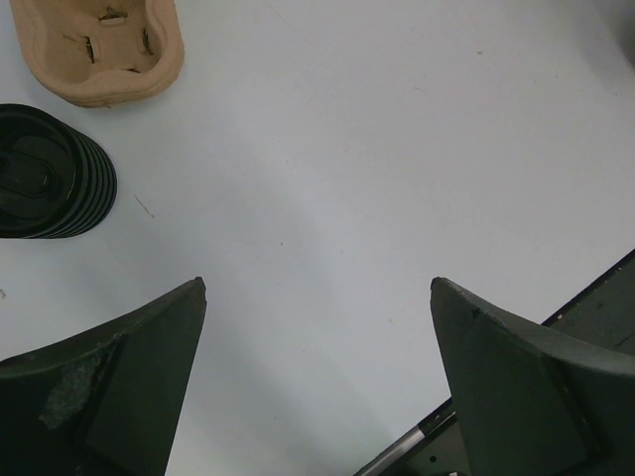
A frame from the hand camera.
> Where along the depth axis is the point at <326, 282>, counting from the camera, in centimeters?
Maybe 35.7cm.
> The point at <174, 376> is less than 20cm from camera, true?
yep
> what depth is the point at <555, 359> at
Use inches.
Somewhere near 2.9in.
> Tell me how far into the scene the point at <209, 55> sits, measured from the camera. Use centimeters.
I'd estimate 33.9cm.
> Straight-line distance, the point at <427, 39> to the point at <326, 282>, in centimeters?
Best guess: 24.4cm.
